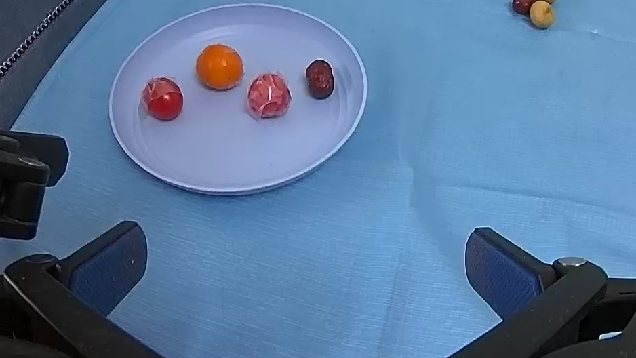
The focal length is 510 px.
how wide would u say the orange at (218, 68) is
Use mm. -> The orange at (218, 68): about 38 mm.
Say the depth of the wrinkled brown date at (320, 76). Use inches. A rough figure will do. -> 16 in.
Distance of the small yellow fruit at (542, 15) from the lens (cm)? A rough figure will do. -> The small yellow fruit at (542, 15) sits about 46 cm away.
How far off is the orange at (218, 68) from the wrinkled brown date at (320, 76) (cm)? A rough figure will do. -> roughly 8 cm
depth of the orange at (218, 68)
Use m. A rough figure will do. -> Estimated at 0.40 m.
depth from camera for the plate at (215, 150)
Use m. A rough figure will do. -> It's roughly 0.37 m from the lens.
